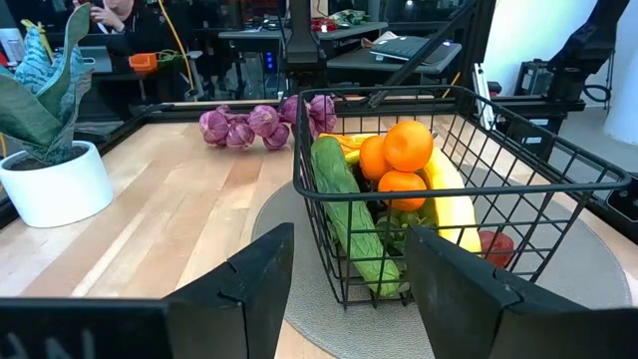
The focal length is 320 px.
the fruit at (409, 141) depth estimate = 28.7 cm
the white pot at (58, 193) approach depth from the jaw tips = 24.3 cm
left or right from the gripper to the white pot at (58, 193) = left
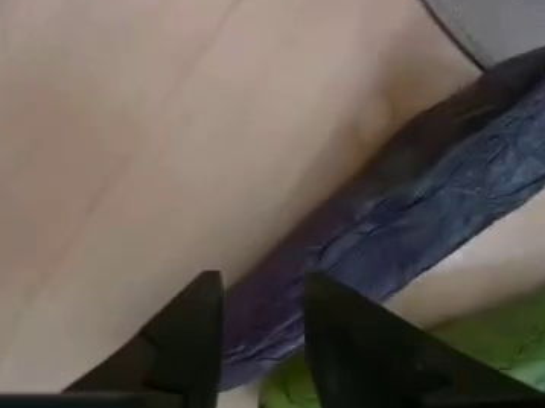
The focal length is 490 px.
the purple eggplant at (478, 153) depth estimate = 12.7 cm
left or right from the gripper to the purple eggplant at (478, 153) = right
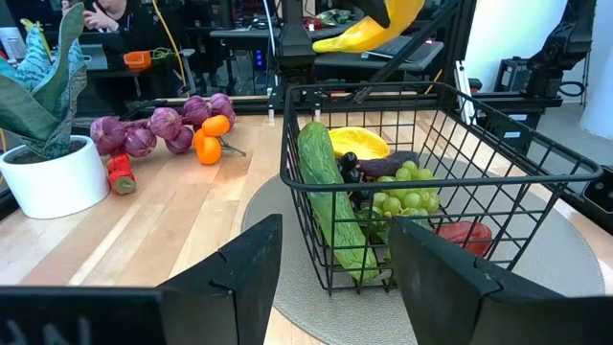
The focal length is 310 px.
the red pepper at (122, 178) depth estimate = 41.6 cm
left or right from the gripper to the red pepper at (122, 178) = left
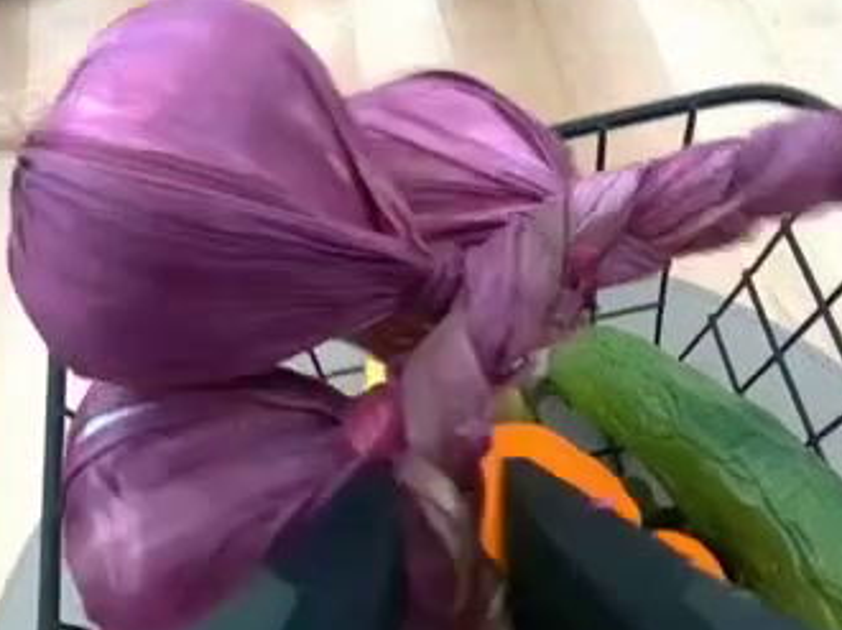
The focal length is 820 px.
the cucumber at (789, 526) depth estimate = 20.7 cm
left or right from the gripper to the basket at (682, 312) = right
